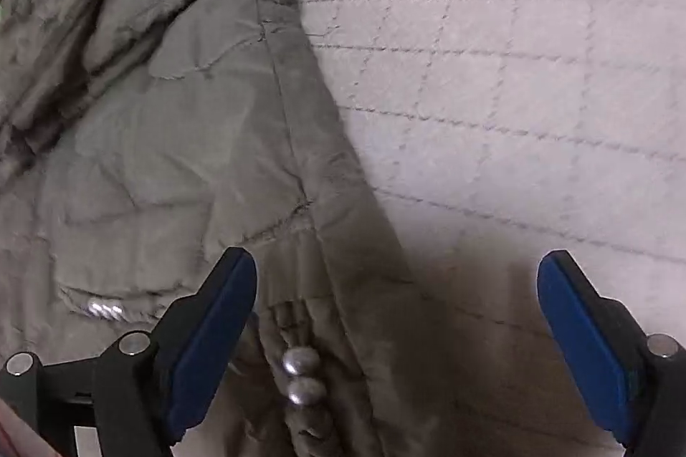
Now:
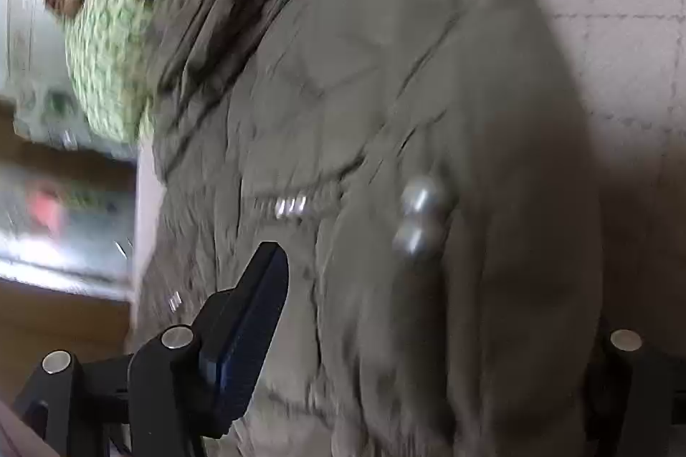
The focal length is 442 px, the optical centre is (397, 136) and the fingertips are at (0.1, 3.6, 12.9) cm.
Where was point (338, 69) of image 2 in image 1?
[159, 189]
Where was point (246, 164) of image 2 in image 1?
[59, 248]
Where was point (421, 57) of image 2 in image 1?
[265, 227]
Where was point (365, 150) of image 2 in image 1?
[184, 282]
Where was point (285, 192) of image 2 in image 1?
[99, 292]
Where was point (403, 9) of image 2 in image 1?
[237, 161]
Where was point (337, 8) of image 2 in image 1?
[163, 123]
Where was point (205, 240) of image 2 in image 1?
[11, 309]
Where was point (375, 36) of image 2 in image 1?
[200, 170]
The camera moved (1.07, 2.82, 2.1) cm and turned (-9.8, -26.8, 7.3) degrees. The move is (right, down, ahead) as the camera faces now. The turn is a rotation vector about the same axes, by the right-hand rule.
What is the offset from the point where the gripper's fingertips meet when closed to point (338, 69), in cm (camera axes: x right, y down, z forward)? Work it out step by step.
Match in image 1: (159, 189)
Lens distortion: too large to triangulate
Depth: about 17.2 cm
Right of the camera = (x - centre x) * depth / focal length = (338 - 397) * 17.2 / 442 = -2.3 cm
Down from the camera = (y - centre y) * depth / focal length = (69 - 136) * 17.2 / 442 = -2.6 cm
Offset = (right, down, depth) - fingertips = (-2.3, -2.6, 17.2) - (0.1, 3.6, 12.9) = (-2.4, -6.2, 4.3) cm
Would closing now pinch that exact spot? no
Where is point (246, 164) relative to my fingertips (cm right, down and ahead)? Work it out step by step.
Match in image 1: (59, 248)
Lens distortion: too large to triangulate
Depth: about 23.8 cm
Right of the camera: about -8.5 cm
Down from the camera: about 1.6 cm
Offset = (right, down, depth) - fingertips = (-8.5, 1.6, 23.8) - (0.1, 3.6, 12.9) = (-8.6, -2.0, 10.9) cm
Would closing now pinch that exact spot? no
